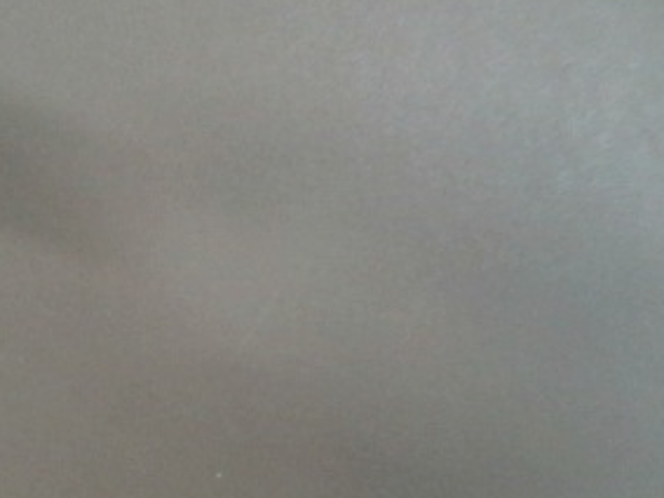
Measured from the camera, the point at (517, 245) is 31.2 cm away.
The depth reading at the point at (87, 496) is 30.6 cm.
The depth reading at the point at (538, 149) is 30.2 cm.
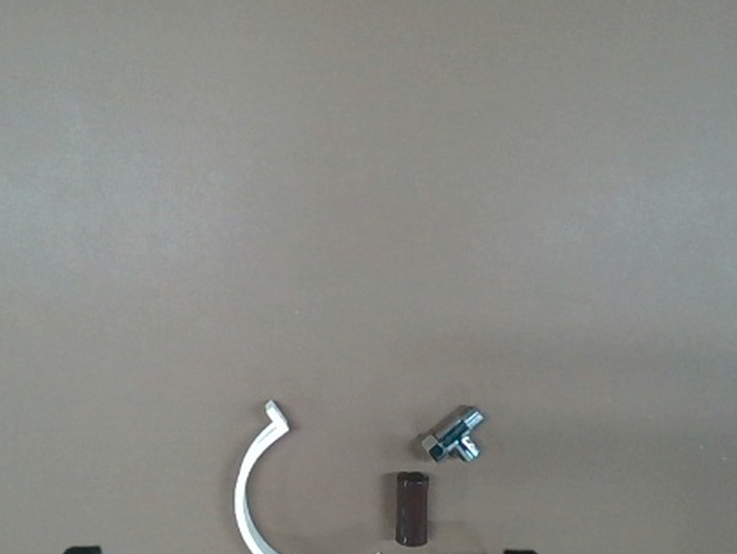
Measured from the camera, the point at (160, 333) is 59.2 cm away.
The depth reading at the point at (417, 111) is 60.8 cm.
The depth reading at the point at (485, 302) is 61.8 cm.
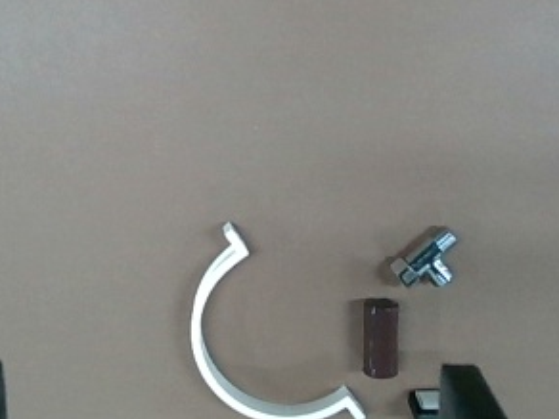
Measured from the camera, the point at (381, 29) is 60.8 cm away.
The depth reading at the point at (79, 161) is 61.2 cm.
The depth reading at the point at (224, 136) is 61.6 cm.
